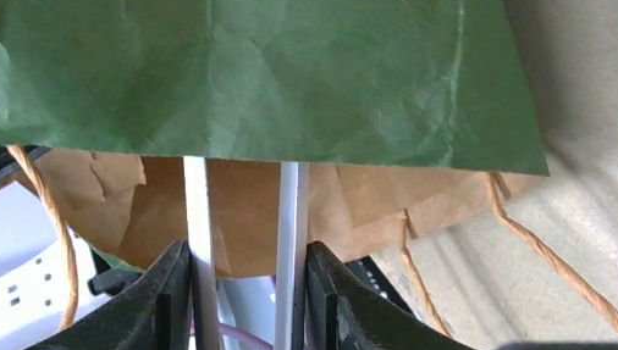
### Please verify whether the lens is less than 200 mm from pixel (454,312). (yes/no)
No

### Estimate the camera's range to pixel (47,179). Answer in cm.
19.7 cm

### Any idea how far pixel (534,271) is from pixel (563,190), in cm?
3.7 cm

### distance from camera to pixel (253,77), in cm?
10.9 cm

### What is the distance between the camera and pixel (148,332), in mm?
81 mm

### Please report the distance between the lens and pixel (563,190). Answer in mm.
176 mm

